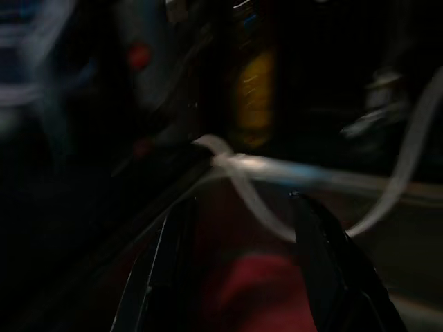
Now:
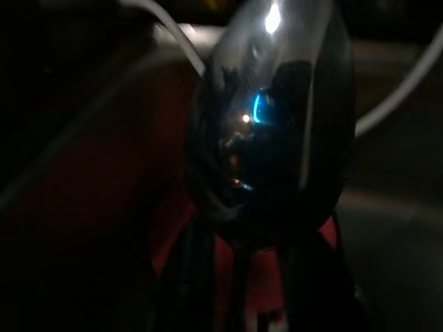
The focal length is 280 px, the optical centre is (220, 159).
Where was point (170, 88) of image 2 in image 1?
[220, 195]
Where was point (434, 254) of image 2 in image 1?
out of view
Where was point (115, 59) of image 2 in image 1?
[188, 176]
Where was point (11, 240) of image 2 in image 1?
[122, 277]
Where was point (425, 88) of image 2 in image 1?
[400, 208]
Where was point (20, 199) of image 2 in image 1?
[130, 255]
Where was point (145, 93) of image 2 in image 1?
[204, 198]
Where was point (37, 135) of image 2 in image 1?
[143, 220]
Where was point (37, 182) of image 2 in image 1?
[139, 246]
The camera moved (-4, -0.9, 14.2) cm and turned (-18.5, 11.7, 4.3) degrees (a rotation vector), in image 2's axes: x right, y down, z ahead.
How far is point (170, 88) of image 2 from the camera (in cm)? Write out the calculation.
Same point in image 1: (220, 195)
Lens distortion: small
With the camera's turn undone = (220, 195) rotated by (18.5, -11.7, -4.3) degrees = (161, 105)
Shift in y = 105 − 88 = 17 px
Pixels from centre = 105 − 159 = -54 px
Depth = (focal length × move down − pixels from centre × move ahead) ÷ shift = (280 × (-0.9) − (-54) × 14.2) ÷ 17 = (-252 − (-766.8)) ÷ 17 = 514.8 ÷ 17 = 30.3 cm
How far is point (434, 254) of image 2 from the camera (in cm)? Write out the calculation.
Same point in image 1: out of view, so can't triangulate
Depth by eye ≈ 32.8 cm
